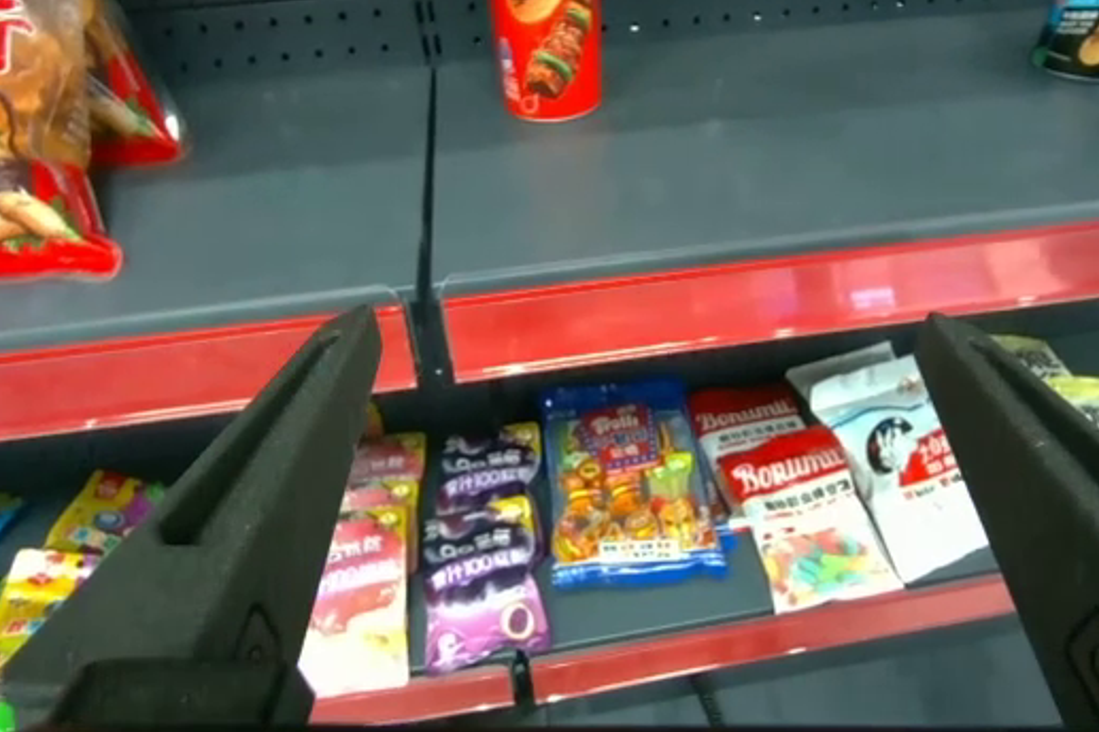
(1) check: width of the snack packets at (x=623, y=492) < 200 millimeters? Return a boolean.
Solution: True
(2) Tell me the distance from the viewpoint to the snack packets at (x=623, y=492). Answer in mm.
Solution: 681 millimeters.
